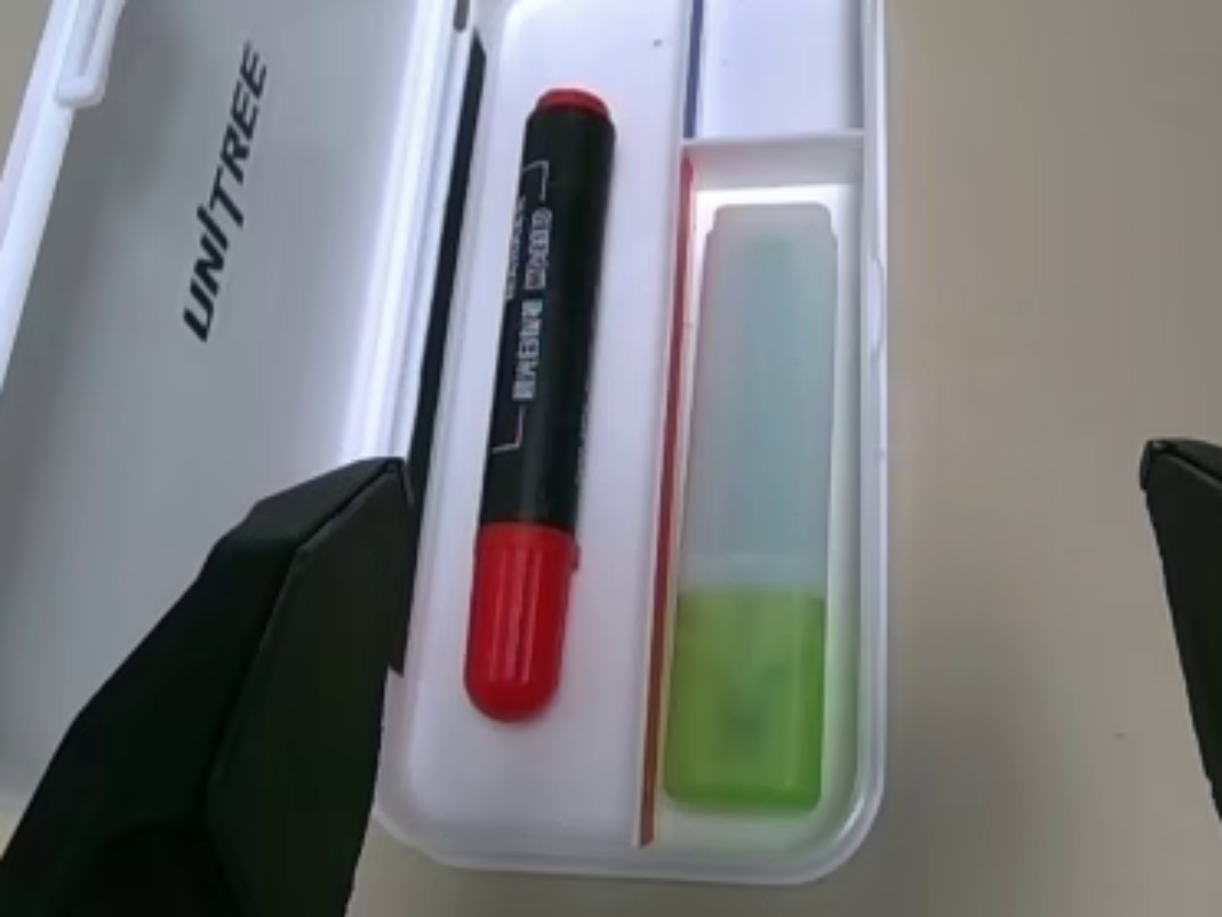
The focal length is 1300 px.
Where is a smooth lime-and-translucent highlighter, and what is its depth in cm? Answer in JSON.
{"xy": [753, 543], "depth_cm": 23.0}
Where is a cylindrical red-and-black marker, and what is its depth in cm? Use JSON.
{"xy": [537, 399], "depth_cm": 23.6}
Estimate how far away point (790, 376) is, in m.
0.24
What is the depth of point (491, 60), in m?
0.28
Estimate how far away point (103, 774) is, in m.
0.08
